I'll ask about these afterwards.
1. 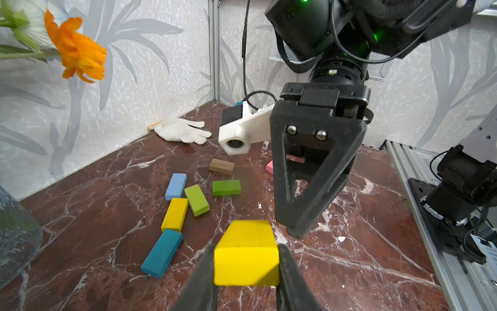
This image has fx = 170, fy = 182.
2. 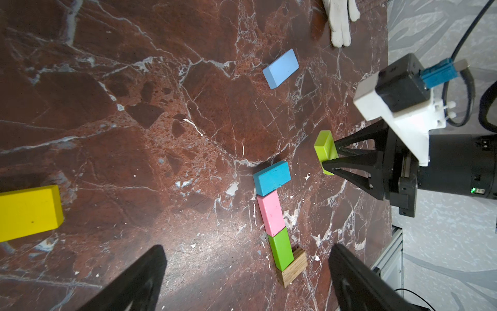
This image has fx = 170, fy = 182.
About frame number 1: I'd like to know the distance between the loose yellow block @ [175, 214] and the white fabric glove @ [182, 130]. The direct distance between the loose yellow block @ [175, 214] and the white fabric glove @ [182, 130] works out to 11.6 inches.
